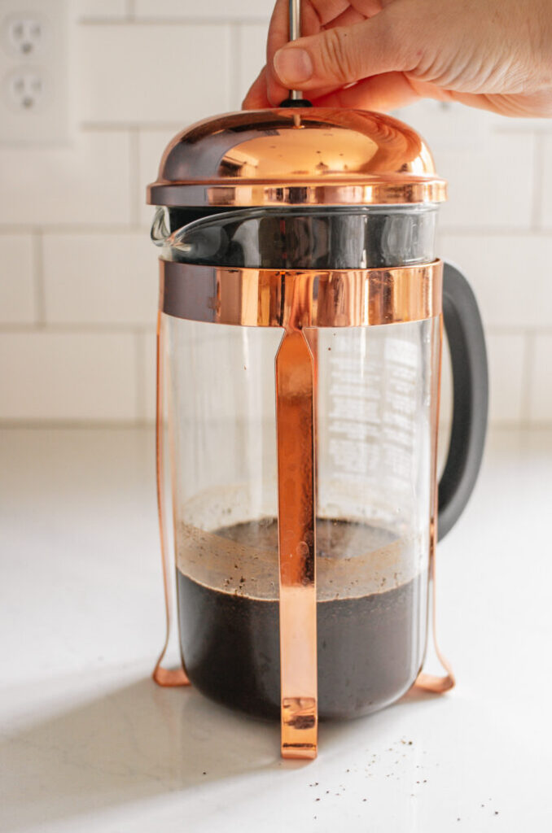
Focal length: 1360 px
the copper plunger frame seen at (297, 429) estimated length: 0.172 m.
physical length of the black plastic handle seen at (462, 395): 0.107 m.
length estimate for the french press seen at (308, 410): 0.248 m.
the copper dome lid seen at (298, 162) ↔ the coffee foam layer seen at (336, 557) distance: 0.157 m.
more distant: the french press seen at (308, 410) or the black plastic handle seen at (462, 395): The black plastic handle.
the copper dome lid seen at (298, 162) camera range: 0.462 m.
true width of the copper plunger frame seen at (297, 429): 0.098 m.
